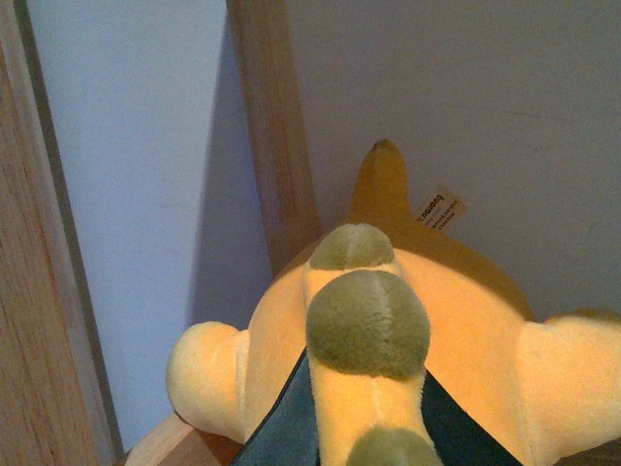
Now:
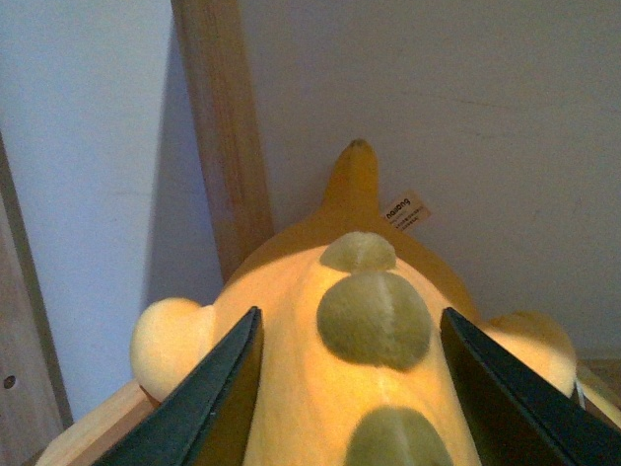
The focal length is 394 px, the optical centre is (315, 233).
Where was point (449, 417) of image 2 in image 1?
moved
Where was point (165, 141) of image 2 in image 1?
[212, 156]
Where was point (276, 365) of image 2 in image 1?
moved
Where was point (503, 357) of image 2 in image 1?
on the gripper
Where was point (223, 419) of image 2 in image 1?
on the gripper
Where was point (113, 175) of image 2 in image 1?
[163, 189]
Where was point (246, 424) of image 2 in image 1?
on the gripper
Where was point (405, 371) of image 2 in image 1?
moved
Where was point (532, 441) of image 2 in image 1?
on the gripper
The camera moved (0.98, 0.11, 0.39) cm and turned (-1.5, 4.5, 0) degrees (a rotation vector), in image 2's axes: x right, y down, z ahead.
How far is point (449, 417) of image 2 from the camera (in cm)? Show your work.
In image 1: it moved, so can't triangulate
Depth ≈ 7.8 cm
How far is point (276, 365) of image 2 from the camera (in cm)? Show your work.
In image 1: it moved, so can't triangulate
Depth ≈ 8.5 cm
